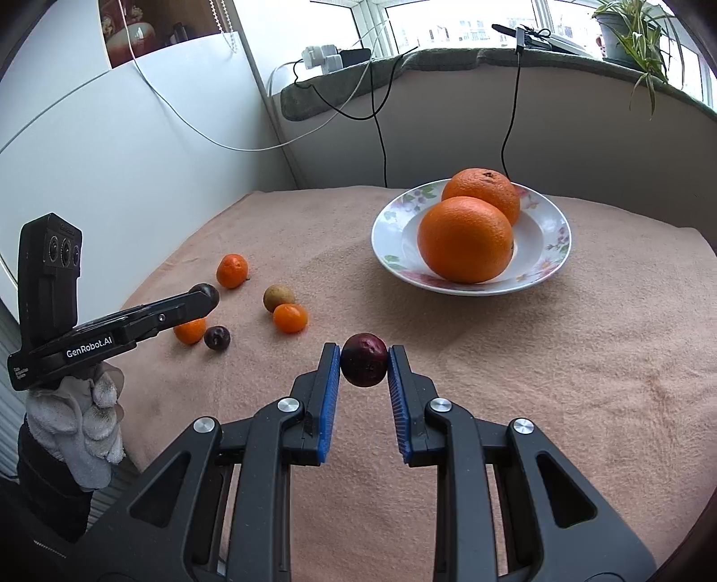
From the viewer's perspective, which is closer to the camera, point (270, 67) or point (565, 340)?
point (565, 340)

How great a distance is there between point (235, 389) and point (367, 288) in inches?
5.63

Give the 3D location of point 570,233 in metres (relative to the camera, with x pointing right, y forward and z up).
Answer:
(0.175, 0.178, 0.041)

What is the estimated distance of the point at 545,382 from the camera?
136 mm

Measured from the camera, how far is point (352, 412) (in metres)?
0.159

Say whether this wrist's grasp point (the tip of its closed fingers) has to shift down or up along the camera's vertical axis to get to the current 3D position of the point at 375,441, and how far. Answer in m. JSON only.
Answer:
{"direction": "down", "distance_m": 0.056}

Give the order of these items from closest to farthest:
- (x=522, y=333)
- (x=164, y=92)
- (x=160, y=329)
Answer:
(x=160, y=329), (x=522, y=333), (x=164, y=92)

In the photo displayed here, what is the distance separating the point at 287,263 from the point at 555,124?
0.451 metres

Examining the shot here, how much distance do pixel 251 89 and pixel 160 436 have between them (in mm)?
661

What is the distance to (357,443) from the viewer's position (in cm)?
14.2

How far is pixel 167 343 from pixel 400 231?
28.8cm

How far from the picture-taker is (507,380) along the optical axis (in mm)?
147

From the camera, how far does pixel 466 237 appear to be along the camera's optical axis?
0.554 ft

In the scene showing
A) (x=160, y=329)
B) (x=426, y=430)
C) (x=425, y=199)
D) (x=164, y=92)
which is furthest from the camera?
(x=164, y=92)

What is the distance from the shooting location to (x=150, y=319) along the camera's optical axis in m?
0.138

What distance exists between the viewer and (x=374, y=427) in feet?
0.485

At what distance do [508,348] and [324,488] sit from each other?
147mm

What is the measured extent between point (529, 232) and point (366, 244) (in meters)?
0.166

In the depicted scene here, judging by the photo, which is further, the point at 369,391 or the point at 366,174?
the point at 366,174

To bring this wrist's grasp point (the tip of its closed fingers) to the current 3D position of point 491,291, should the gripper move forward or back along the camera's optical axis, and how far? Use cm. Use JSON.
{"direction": "forward", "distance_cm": 3.4}

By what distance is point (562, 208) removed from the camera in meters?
0.251

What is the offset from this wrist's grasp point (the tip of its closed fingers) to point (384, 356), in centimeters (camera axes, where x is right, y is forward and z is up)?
(1.0, -1.4, 0.5)

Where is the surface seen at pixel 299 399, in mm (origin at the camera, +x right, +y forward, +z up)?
(-20, 85, -39)

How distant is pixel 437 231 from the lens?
0.601 ft

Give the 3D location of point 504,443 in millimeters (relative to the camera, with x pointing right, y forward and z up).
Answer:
(43, 63, -47)

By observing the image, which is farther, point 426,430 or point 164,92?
point 164,92

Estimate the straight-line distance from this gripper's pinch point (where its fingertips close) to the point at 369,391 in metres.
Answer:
0.050
